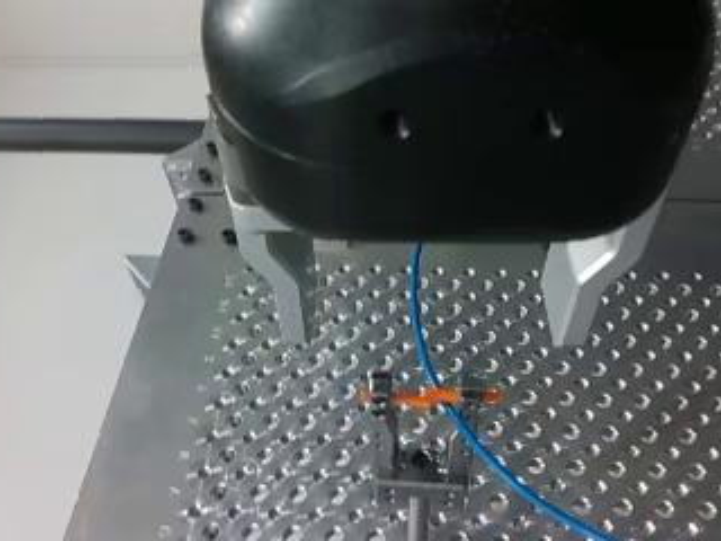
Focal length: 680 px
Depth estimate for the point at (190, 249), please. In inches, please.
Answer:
18
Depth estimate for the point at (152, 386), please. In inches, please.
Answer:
15
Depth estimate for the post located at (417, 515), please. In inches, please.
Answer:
10
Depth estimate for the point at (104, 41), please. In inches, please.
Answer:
71
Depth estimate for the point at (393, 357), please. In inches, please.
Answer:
16
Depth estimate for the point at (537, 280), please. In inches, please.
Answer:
17
